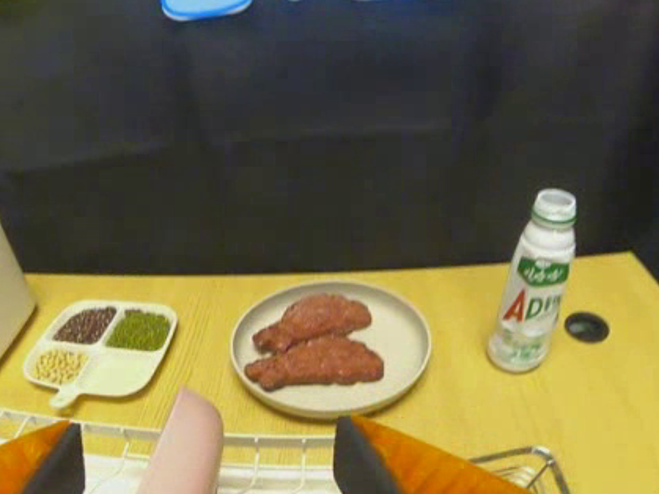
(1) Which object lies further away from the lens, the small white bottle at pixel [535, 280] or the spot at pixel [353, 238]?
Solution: spot at pixel [353, 238]
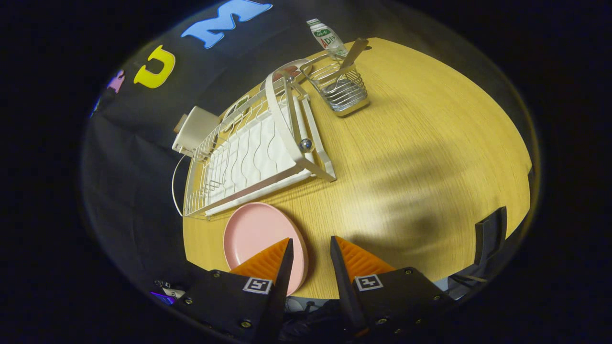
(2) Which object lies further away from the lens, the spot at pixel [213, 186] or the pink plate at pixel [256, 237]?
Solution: spot at pixel [213, 186]
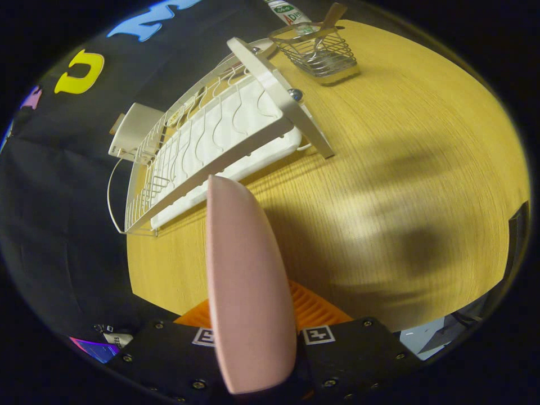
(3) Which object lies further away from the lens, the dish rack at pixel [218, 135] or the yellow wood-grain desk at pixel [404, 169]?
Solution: dish rack
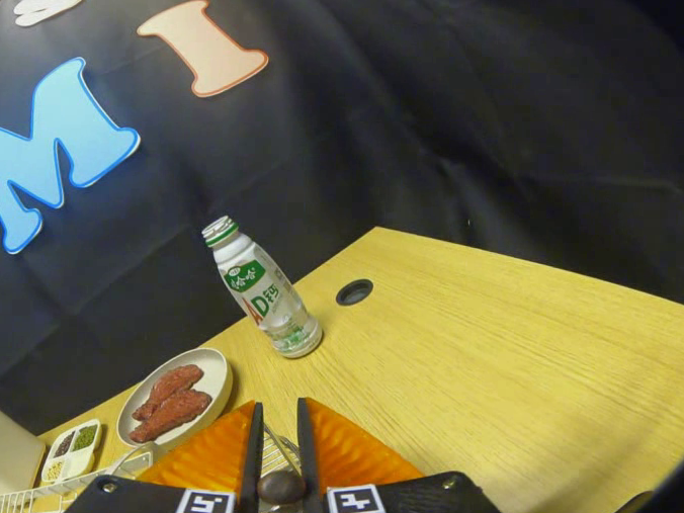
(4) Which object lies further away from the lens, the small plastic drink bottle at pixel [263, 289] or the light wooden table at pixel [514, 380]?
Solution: small plastic drink bottle
